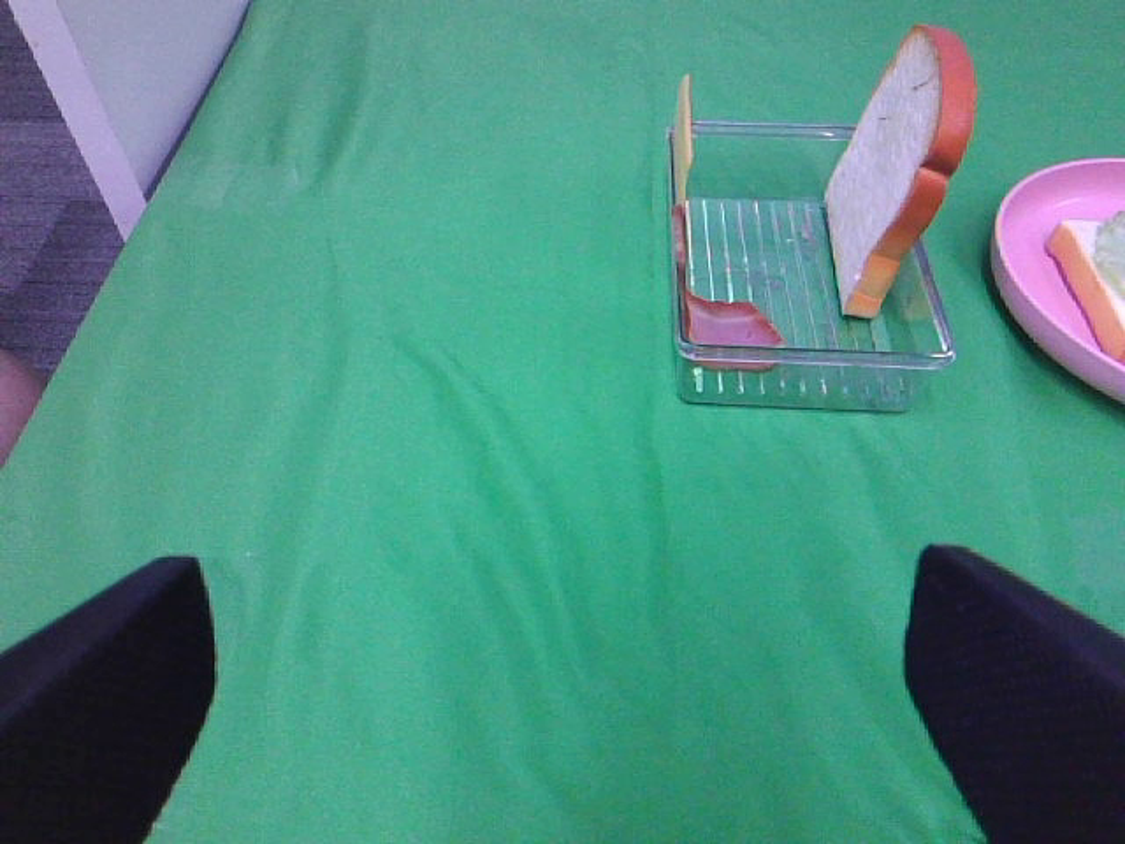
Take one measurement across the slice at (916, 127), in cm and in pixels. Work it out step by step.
Physical span ≈ 13.8 cm
Edge pixels: (839, 284), (960, 40)
Span in pixels = sqrt((960 - 839)^2 + (284 - 40)^2) = 272 px
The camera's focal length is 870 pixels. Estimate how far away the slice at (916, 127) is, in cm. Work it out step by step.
Depth = focal length * physical span / span in pixels = 870 * 13.8 / 272 = 44.1 cm
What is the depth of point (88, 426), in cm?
44.4
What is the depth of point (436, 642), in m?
0.37
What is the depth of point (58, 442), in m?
0.44
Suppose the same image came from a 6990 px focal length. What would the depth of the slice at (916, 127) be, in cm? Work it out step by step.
Depth = focal length * physical span / span in pixels = 6990 * 13.8 / 272 = 354.6 cm
